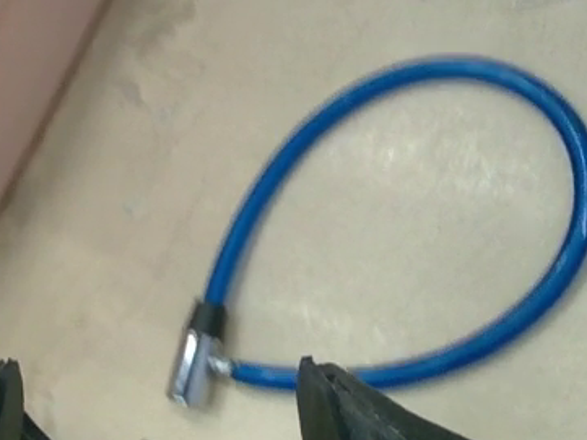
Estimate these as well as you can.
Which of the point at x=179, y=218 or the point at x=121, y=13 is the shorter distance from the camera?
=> the point at x=179, y=218
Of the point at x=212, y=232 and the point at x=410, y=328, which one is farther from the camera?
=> the point at x=212, y=232
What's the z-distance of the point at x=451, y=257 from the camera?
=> 384 mm
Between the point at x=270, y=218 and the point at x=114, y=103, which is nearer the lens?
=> the point at x=270, y=218
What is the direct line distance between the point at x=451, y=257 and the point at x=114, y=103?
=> 281 mm
